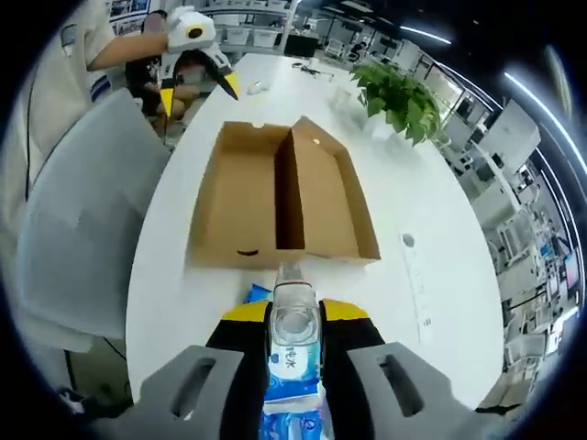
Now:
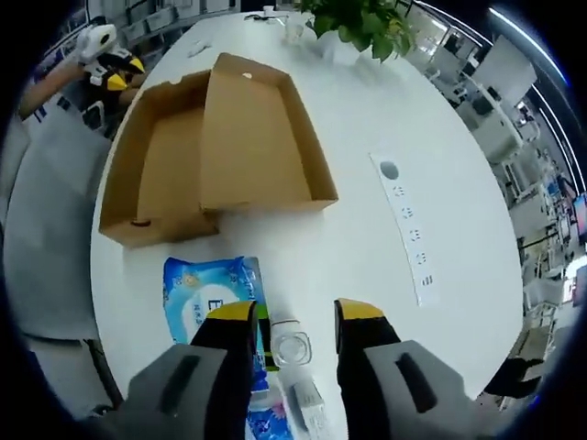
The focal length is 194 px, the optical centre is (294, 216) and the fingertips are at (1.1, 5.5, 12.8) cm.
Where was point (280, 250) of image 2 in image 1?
[329, 290]
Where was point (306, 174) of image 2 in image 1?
[356, 234]
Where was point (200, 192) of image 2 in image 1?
[304, 241]
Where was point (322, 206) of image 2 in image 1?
[367, 262]
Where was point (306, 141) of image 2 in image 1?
[359, 209]
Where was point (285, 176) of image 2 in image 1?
[345, 235]
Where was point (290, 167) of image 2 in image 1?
[345, 227]
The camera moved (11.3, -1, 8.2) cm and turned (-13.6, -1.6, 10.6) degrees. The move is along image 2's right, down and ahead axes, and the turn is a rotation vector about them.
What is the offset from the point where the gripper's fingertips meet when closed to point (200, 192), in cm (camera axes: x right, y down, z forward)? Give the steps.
Match in image 1: (304, 241)
Lens distortion: too large to triangulate
Depth by eye ≈ 17.8 cm
Right of the camera ≈ -9.5 cm
Down from the camera ≈ -2.5 cm
From the fingertips = (right, down, depth) − fingertips = (-9.5, -2.5, 17.8) − (1.1, 5.5, 12.8) = (-10.6, -8.0, 5.0) cm
Between the fingers? no
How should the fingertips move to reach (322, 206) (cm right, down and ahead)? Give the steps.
Match in image 1: (367, 262)
Lens distortion: too large to triangulate
Depth by eye ≈ 24.9 cm
Right of the camera = (x − centre x) × depth ÷ focal length = (322 − 294) × 24.9 ÷ 194 = 3.6 cm
Down from the camera = (y − centre y) × depth ÷ focal length = (206 − 216) × 24.9 ÷ 194 = -1.3 cm
From the fingertips = (right, down, depth) − fingertips = (3.6, -1.3, 24.9) − (1.1, 5.5, 12.8) = (2.5, -6.8, 12.1) cm
Between the fingers? no
